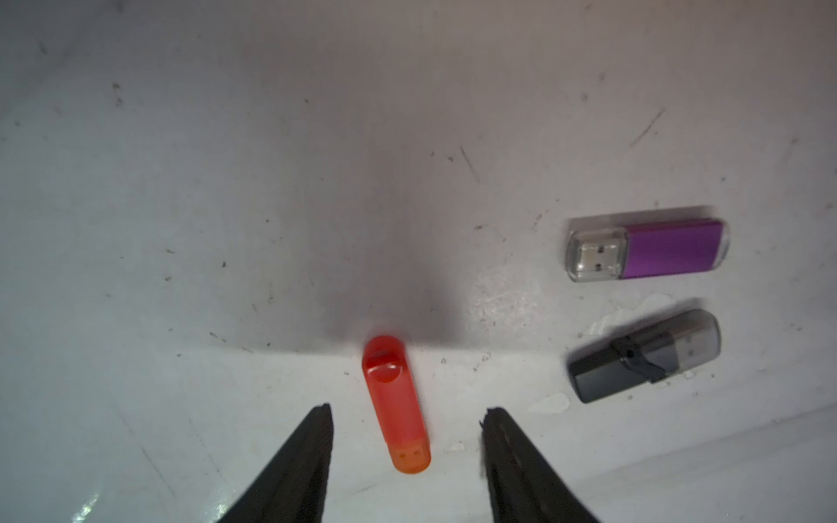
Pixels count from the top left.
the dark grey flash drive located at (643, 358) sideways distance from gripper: right: 85 millimetres
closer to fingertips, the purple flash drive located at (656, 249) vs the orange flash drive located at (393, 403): the orange flash drive
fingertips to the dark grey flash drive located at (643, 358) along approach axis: 19 millimetres
